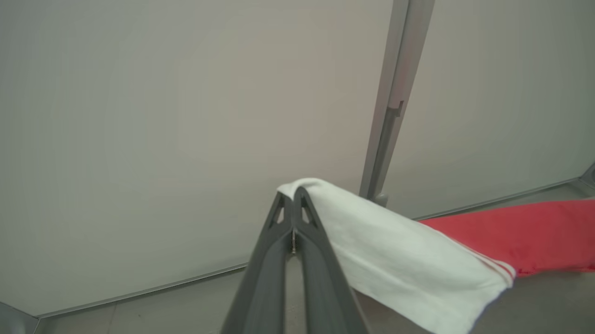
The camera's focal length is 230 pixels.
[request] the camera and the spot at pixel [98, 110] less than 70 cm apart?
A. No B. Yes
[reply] B
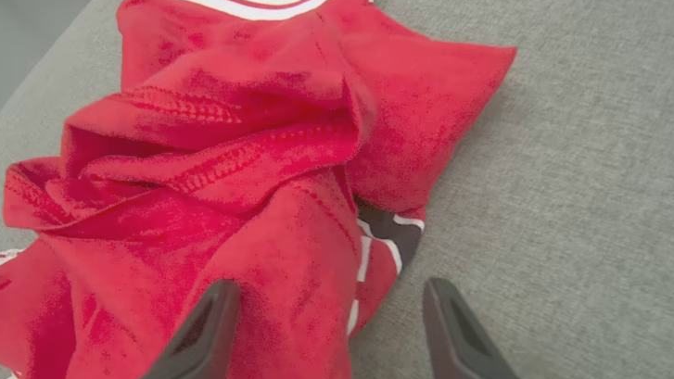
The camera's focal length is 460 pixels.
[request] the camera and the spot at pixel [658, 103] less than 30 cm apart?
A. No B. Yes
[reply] B
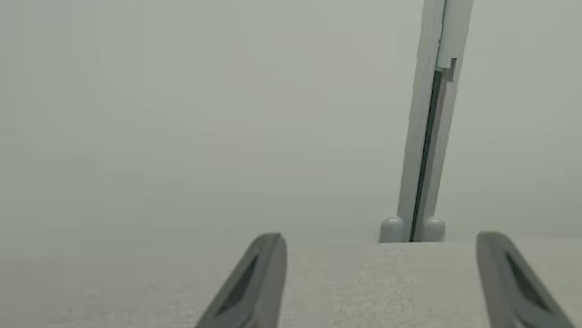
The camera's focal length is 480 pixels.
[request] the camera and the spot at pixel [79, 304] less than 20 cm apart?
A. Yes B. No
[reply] B
